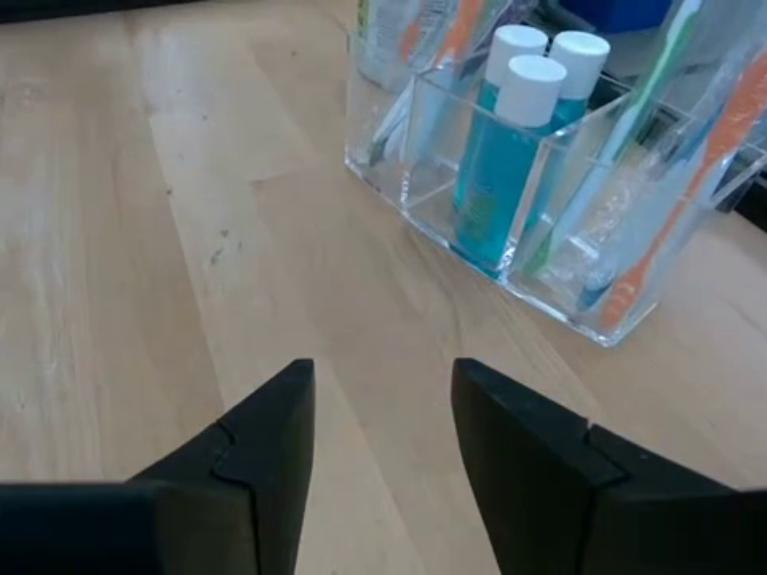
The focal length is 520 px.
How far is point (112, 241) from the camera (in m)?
0.271
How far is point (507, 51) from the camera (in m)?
0.216
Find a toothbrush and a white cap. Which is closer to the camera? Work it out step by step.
Toothbrush: at (763, 80), depth ≈ 17.2 cm
White cap: at (528, 98), depth ≈ 19.9 cm
Comparison: 17.2 < 19.9
Closer: toothbrush
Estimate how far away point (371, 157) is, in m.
0.302
